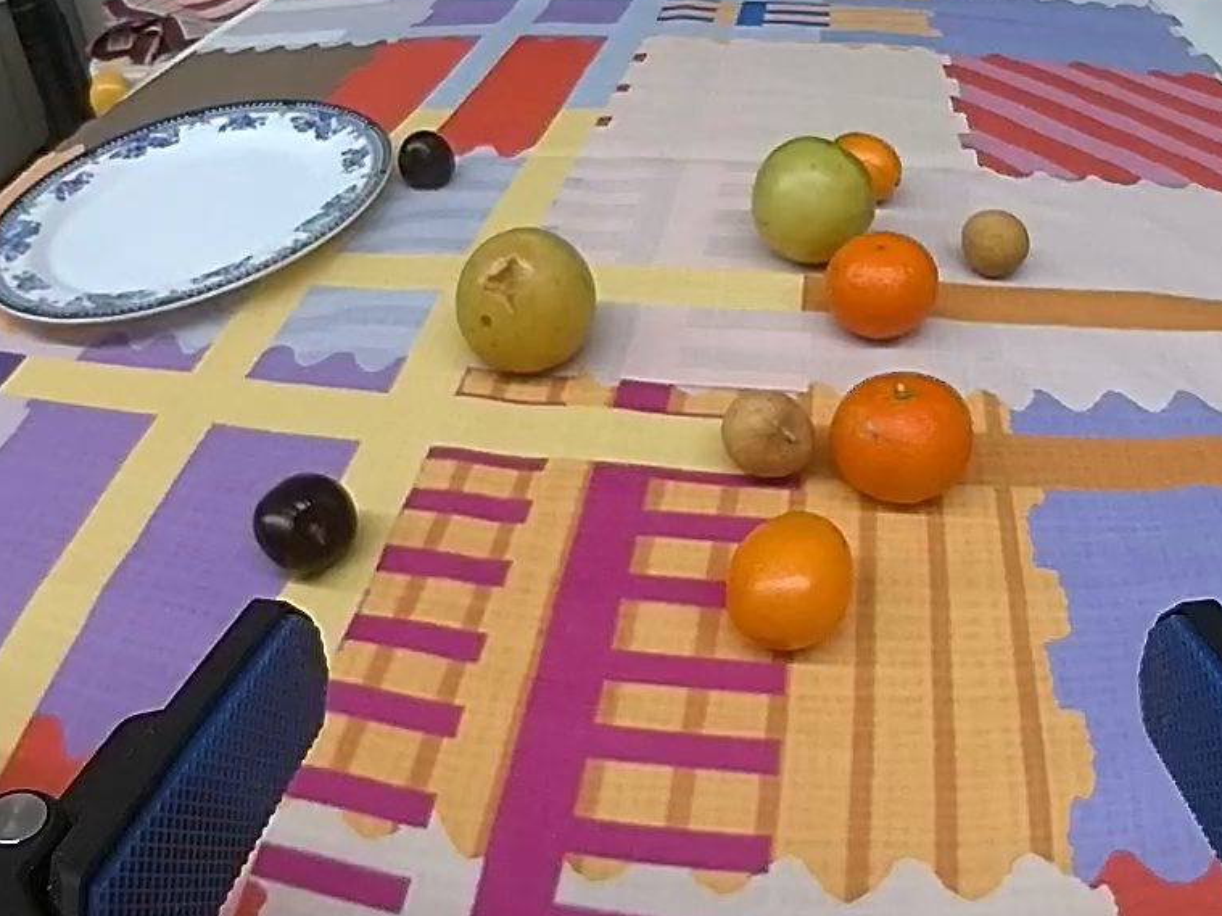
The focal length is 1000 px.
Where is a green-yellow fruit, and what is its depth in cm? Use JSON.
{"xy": [525, 282], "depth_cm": 31.5}
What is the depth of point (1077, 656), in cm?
24.0
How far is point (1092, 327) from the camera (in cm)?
36.3
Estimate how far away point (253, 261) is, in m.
0.38
